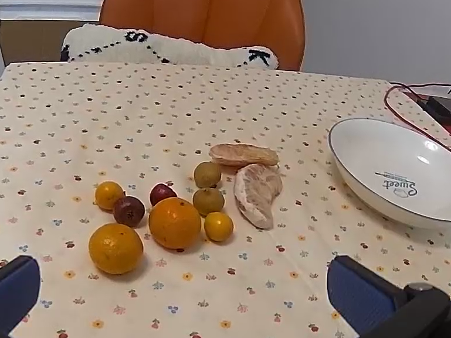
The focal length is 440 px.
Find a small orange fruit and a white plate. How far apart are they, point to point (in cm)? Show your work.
Small orange fruit: at (173, 218), depth ≈ 33.8 cm
White plate: at (401, 173), depth ≈ 49.8 cm
Offset in the image plane ≈ 28.0 cm
Depth offset = 49.8 - 33.8 = 16.0 cm
Total distance = √(offset in the image plane² + depth offset²) = √(28.0² + 16.0²) = 32.2 cm
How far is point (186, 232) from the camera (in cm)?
33.9
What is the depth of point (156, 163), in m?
0.450
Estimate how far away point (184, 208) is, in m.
0.345
